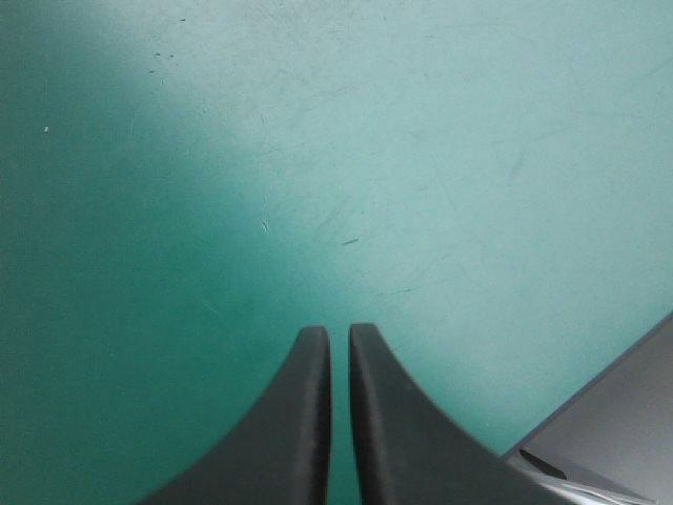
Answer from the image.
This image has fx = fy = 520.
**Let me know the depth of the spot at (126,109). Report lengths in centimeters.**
34.3 cm

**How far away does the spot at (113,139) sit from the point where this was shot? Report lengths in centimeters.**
33.9 cm

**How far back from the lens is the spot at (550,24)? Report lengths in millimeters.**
303 mm

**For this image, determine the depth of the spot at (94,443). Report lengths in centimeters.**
28.1 cm

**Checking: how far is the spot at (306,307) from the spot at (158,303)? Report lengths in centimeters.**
8.7 cm

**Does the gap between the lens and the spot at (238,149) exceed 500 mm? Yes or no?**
No

